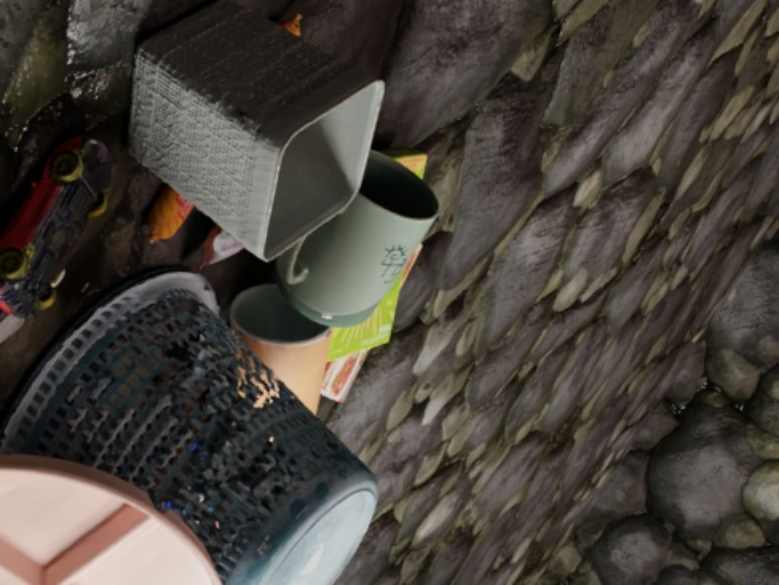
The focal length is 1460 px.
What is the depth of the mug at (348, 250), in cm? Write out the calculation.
Endpoints: (422, 171), (298, 312)
Real size ≈ 13.1 cm
Apparent size = sqrt((422 - 298)^2 + (312 - 171)^2) = 188 px
Depth = focal length * real size / apparent size = 1460 * 13.1 / 188 = 101.7 cm
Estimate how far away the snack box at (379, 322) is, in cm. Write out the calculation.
Endpoints: (416, 259), (319, 391)
Real size ≈ 13.7 cm
Apparent size = sqrt((416 - 319)^2 + (391 - 259)^2) = 164 px
Depth = focal length * real size / apparent size = 1460 * 13.7 / 164 = 122.0 cm
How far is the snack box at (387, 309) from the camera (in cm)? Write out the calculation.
Endpoints: (424, 153), (354, 358)
Real size ≈ 16.6 cm
Apparent size = sqrt((424 - 354)^2 + (358 - 153)^2) = 217 px
Depth = focal length * real size / apparent size = 1460 * 16.6 / 217 = 111.7 cm
